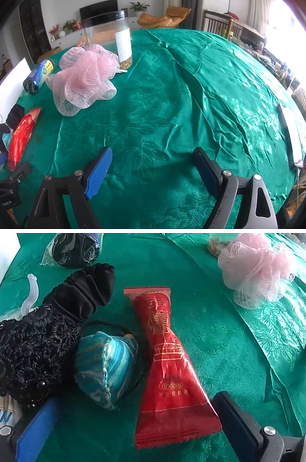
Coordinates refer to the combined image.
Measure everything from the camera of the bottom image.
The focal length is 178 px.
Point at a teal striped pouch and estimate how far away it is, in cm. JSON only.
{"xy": [105, 368], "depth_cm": 8.7}
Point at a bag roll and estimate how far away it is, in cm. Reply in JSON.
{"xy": [79, 242], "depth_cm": 17.7}
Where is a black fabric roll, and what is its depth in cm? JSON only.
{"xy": [88, 290], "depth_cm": 11.7}
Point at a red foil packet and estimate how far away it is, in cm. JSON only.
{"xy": [165, 362], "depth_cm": 9.2}
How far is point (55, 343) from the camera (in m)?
0.082
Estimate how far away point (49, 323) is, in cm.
8.2
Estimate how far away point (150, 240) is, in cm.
25.7
